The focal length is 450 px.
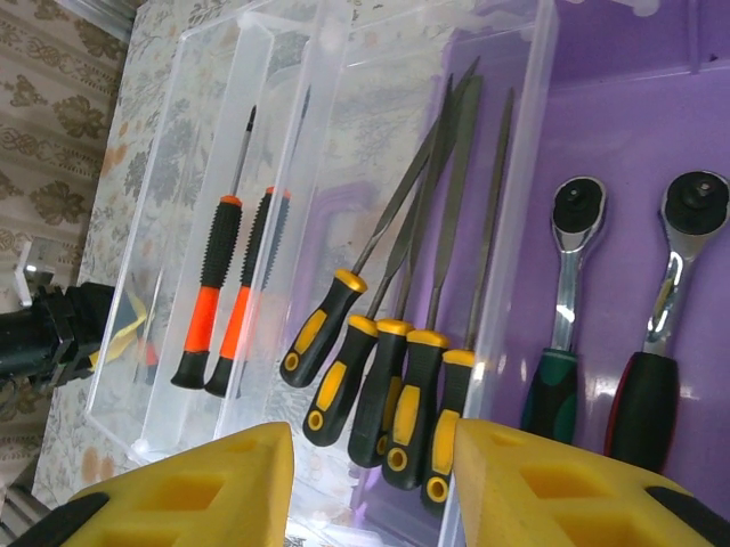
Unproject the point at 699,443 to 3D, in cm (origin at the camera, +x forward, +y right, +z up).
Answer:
(18.3, 13.8, -7.1)

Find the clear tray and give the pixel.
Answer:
(170, 229)

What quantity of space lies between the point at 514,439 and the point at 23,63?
821mm

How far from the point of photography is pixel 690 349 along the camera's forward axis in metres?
0.192

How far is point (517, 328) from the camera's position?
0.237 metres

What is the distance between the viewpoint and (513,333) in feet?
0.780

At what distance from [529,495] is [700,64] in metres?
0.239

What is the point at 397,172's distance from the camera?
31.1 centimetres

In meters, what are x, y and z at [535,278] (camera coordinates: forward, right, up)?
(0.237, 0.089, -0.003)

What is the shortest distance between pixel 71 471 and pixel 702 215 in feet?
2.090

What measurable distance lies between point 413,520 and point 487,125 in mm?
162

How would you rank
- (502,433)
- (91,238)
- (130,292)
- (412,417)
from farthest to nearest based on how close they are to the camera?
1. (91,238)
2. (130,292)
3. (412,417)
4. (502,433)

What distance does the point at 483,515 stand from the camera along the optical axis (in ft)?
0.242

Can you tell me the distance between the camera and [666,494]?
0.199 feet

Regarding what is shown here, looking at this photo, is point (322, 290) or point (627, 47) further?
point (322, 290)

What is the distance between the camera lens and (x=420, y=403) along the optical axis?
17.0 cm

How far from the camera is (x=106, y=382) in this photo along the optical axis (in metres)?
0.245

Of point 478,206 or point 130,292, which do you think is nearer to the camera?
point 478,206
